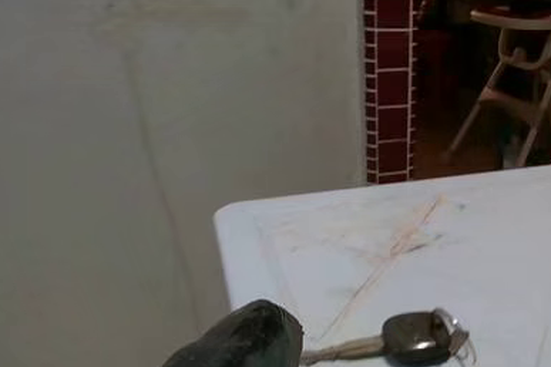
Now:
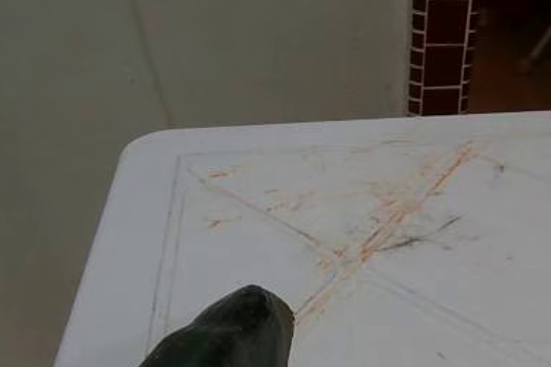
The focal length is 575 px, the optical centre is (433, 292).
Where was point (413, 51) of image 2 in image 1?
[368, 147]
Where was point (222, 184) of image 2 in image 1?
[290, 228]
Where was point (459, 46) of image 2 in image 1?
[403, 141]
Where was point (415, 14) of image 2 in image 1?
[368, 120]
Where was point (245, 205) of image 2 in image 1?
[310, 238]
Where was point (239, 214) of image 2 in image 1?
[308, 242]
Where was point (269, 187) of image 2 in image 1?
[321, 227]
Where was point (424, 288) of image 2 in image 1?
[433, 268]
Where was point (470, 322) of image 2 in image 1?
[464, 280]
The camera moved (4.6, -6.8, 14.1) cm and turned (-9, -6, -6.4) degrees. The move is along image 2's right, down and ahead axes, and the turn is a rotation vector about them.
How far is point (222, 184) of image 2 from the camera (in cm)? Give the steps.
Match in image 1: (290, 228)
Lens distortion: small
Corrected for the turn = (290, 228) rotated by (9, 6, 6.4) degrees = (362, 124)
Parallax in x = 362 - 222 = 140 px
Pixels from centre = 362 - 433 = -71 px
Depth = (focal length * move right - pixels from centre * move ahead) / parallax = (575 * 4.6 - (-71) * 14.1) / 140 = (2645 - (-1001.1)) / 140 = 3646.1 / 140 = 26.0 cm
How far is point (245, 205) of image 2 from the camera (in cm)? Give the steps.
Match in image 1: (310, 238)
Lens distortion: small
Corrected for the turn = (310, 238) rotated by (9, 6, 6.4) degrees = (381, 136)
Parallax in x = 381 - 245 = 136 px
Pixels from centre = 381 - 433 = -52 px
Depth = (focal length * move right - pixels from centre * move ahead) / parallax = (575 * 4.6 - (-52) * 14.1) / 136 = (2645 - (-733.2)) / 136 = 3378.2 / 136 = 24.8 cm
